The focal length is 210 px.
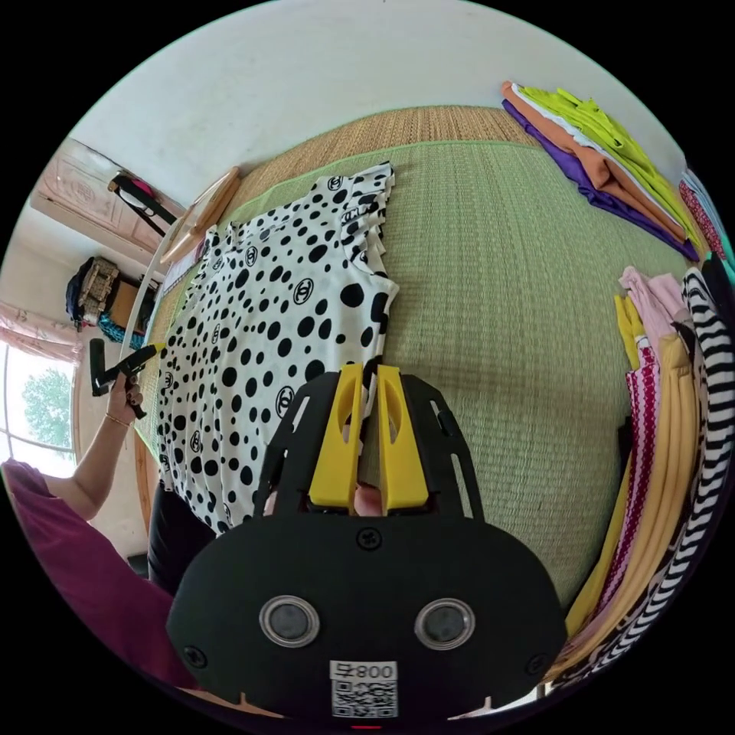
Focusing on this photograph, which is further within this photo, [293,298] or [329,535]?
[293,298]

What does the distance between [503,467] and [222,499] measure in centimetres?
33.3

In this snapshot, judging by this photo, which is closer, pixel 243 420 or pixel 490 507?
pixel 490 507

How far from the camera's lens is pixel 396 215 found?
0.740 feet

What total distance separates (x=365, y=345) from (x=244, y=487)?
22.3 centimetres

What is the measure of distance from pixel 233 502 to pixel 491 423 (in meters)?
0.302

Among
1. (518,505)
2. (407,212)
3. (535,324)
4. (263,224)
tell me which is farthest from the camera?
(263,224)

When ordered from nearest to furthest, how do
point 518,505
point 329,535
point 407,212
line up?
point 329,535
point 518,505
point 407,212

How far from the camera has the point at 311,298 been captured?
23.7 centimetres

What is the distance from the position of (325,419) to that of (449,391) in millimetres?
119

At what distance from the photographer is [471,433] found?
6.11 inches

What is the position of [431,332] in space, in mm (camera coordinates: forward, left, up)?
(184, -54, 36)

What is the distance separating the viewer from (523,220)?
0.166m

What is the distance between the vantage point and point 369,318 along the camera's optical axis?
19.9cm

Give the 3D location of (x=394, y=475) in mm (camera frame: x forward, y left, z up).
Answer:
(66, -8, -34)

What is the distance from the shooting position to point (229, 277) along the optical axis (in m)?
0.324

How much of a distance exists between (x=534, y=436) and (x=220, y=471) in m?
0.356

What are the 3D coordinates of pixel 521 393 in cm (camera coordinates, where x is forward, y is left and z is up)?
(14.6, -12.1, -1.6)

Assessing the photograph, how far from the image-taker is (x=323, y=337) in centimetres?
21.7

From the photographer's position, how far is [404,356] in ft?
0.614

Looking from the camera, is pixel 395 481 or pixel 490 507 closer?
pixel 395 481

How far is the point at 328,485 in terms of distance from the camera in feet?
0.202
